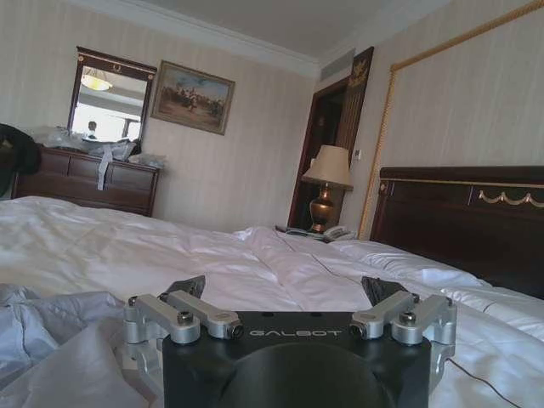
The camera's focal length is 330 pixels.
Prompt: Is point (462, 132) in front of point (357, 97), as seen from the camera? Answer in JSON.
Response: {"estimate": true}

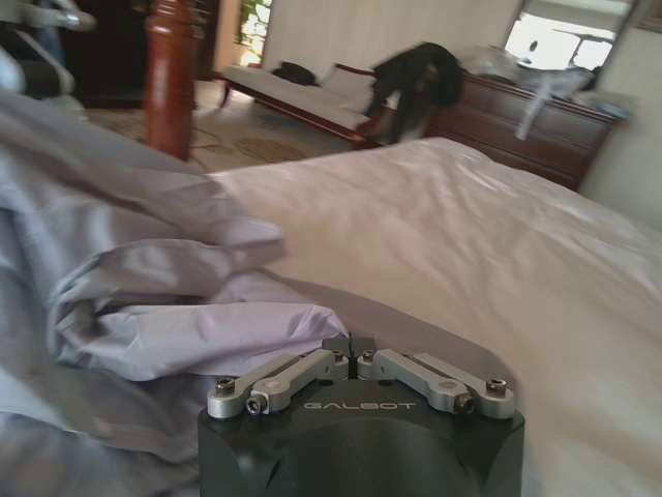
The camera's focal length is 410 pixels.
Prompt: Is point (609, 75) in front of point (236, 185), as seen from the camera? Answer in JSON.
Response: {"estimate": false}

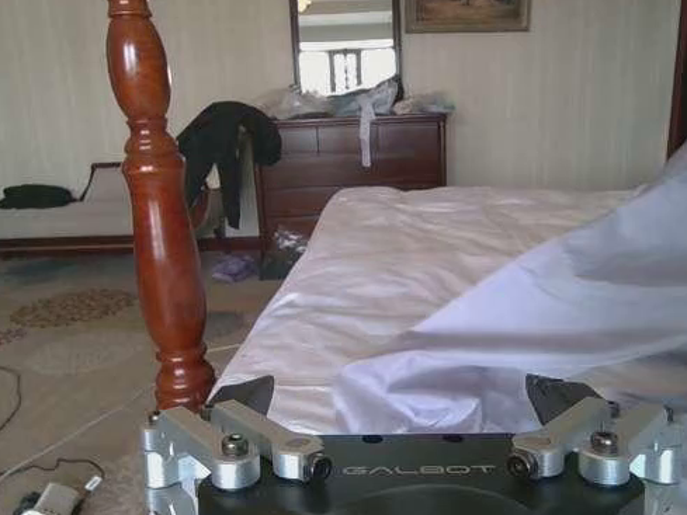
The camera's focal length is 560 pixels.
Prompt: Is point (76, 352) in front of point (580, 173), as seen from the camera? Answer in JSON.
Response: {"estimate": true}

